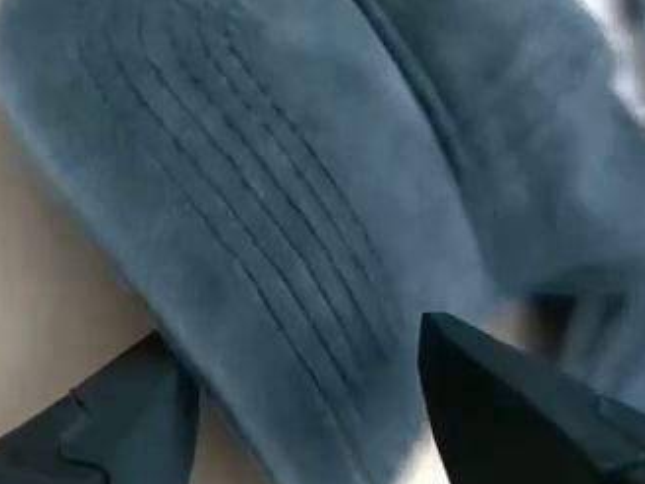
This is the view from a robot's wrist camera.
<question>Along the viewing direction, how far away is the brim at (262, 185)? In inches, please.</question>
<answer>approx. 4.1 inches</answer>
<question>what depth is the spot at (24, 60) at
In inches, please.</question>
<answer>approx. 3.5 inches</answer>
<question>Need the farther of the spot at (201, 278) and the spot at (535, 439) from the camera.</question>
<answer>the spot at (201, 278)</answer>
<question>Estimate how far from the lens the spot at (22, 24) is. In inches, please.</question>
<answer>approx. 3.6 inches</answer>
